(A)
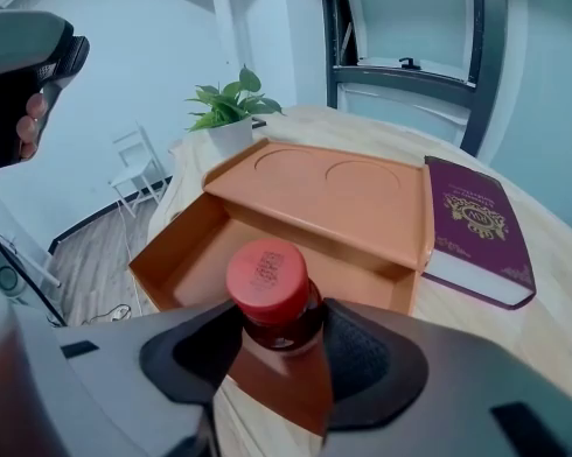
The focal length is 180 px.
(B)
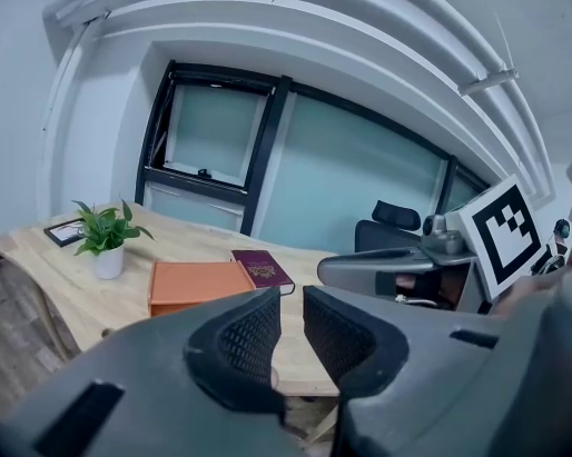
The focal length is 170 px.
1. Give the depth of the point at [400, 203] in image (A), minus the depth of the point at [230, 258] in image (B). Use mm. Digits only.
-478
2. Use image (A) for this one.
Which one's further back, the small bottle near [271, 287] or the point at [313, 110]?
point at [313, 110]
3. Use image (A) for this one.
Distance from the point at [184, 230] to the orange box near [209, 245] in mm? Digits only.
40
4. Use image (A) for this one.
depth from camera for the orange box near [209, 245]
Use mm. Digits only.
224
